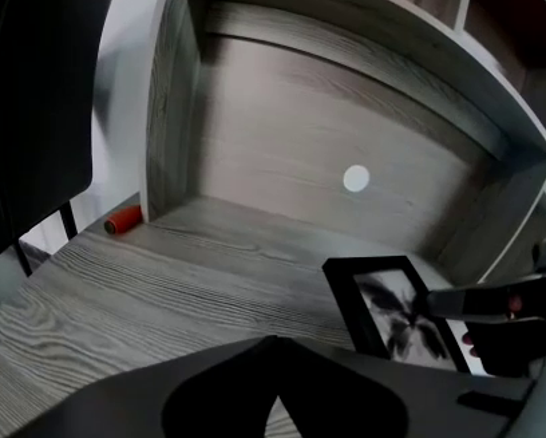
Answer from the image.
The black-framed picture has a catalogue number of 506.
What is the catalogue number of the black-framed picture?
It is 506.
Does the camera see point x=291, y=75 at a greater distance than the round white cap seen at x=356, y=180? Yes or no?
no
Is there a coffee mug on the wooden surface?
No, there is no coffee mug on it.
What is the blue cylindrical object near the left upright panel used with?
It's red-orange, not blue, and its use isn't clear.
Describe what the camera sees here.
The view shows a grey wood-grain desk or shelf unit with side panels and a back panel that has a white circle on it. A black-framed picture with a dark, flower-like image is on the right, next to a dark gripper-like device, and a small cylinder lies at the left. A black chair-like object stands at the upper left, and dark gripper parts fill the bottom edge.
